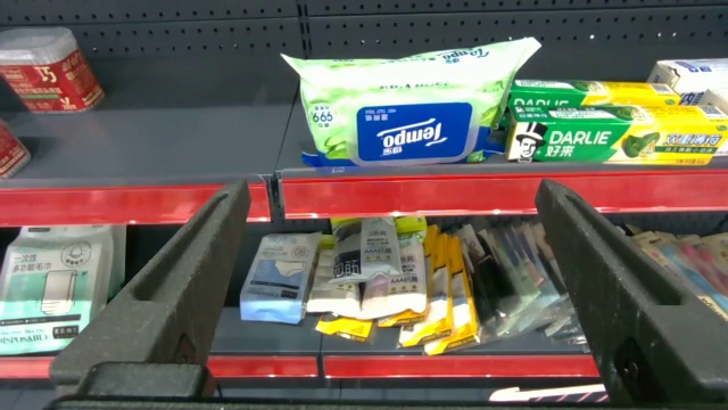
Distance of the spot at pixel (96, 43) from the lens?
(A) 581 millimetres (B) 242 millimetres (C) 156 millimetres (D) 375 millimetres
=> (A) 581 millimetres
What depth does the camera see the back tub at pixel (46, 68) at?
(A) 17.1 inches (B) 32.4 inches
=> (A) 17.1 inches
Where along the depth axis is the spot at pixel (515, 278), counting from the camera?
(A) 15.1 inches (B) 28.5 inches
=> (B) 28.5 inches
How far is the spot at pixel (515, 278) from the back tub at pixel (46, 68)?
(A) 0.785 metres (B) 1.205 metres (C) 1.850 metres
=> (A) 0.785 metres
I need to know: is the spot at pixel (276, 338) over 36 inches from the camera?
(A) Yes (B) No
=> (B) No
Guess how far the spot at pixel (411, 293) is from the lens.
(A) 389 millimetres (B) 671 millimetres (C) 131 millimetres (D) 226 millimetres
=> (B) 671 millimetres
